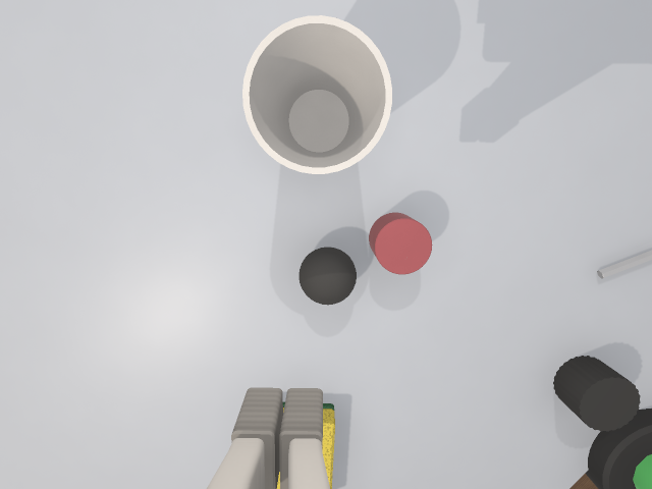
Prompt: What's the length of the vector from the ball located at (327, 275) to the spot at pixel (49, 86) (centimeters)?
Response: approximately 22.5cm

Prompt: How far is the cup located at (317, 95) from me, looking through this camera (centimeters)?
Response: approximately 25.0cm

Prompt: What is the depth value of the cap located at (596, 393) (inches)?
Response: approximately 10.5in

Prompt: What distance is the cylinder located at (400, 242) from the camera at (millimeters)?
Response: approximately 242mm

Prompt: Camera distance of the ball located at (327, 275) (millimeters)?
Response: approximately 239mm

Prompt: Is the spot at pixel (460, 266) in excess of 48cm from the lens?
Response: nope

